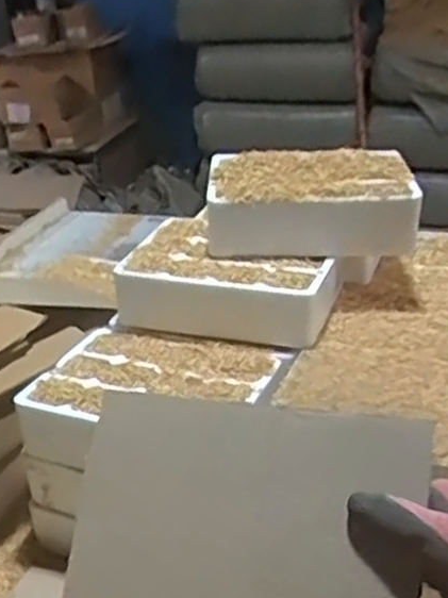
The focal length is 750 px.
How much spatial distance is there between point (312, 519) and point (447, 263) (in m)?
0.633

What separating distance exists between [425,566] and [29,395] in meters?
0.473

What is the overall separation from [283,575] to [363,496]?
7.1cm

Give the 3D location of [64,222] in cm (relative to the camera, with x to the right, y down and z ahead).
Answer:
(-43.1, -20.4, 204.6)

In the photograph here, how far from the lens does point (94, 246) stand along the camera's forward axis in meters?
1.971

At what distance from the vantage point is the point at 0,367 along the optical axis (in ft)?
2.724

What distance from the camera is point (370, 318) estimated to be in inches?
35.47

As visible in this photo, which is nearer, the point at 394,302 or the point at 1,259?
the point at 394,302

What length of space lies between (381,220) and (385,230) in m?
0.012

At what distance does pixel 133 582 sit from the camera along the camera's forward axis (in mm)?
486

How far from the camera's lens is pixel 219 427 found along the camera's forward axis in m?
0.505

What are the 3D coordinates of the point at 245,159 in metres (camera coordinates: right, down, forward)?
(0.025, -0.168, 0.945)

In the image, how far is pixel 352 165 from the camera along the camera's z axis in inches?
36.94

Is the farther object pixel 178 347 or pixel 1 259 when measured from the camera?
pixel 1 259

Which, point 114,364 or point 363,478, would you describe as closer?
point 363,478

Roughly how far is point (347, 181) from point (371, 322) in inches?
6.47

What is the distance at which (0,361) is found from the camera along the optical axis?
0.830 m

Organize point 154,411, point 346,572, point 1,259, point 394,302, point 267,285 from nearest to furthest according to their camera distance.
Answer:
1. point 346,572
2. point 154,411
3. point 267,285
4. point 394,302
5. point 1,259

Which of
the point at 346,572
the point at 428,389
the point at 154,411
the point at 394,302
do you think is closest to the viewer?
the point at 346,572

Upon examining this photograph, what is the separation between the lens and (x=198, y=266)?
2.897 ft

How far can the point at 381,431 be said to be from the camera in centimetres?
48.6

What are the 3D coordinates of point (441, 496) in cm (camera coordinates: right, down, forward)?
(13.3, 12.1, 46.0)

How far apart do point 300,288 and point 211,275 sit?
0.342 feet
